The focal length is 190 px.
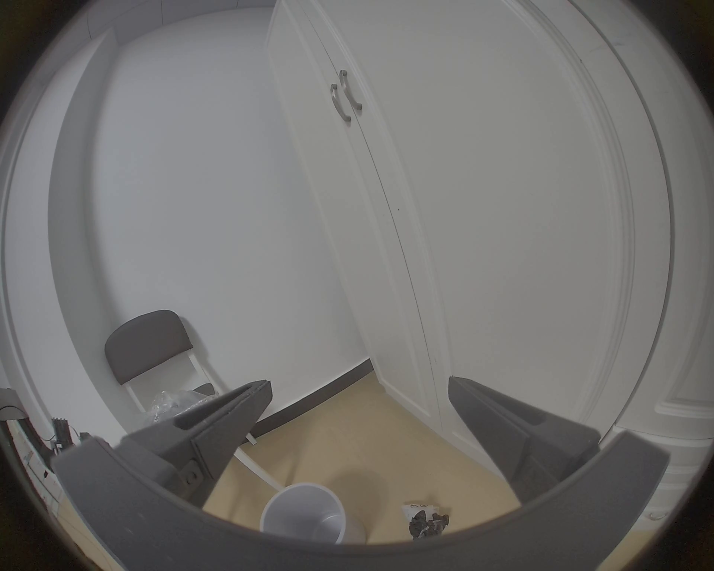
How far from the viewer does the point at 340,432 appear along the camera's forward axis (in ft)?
2.446

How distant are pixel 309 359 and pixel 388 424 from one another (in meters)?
0.486

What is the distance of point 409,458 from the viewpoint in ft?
1.756

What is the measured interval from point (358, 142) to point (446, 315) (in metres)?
0.387

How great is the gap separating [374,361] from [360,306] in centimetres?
28.1

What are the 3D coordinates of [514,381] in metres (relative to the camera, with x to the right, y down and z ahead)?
(0.266, 0.159, 0.245)

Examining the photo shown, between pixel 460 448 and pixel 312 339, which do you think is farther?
pixel 312 339

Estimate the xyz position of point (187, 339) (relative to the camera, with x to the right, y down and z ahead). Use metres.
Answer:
(-0.689, 0.213, 0.604)

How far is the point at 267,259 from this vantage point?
798 mm

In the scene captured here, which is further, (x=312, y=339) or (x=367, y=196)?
(x=312, y=339)

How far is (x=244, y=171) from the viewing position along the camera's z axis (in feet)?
2.319

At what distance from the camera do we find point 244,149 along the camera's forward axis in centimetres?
69.2

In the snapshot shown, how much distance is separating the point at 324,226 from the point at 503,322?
601mm

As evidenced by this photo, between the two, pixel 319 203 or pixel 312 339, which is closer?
pixel 319 203

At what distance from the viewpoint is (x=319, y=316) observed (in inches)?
36.67

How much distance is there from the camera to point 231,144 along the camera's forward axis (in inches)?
25.90

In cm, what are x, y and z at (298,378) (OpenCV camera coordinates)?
(-29.5, 46.7, 89.7)

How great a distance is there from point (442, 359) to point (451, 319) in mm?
124

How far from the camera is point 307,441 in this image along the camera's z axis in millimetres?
725

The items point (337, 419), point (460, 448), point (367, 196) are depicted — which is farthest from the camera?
point (337, 419)

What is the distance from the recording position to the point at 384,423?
0.727 m

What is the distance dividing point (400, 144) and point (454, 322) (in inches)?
12.68

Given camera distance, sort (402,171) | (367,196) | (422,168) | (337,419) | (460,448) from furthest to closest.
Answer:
(337,419), (460,448), (367,196), (402,171), (422,168)
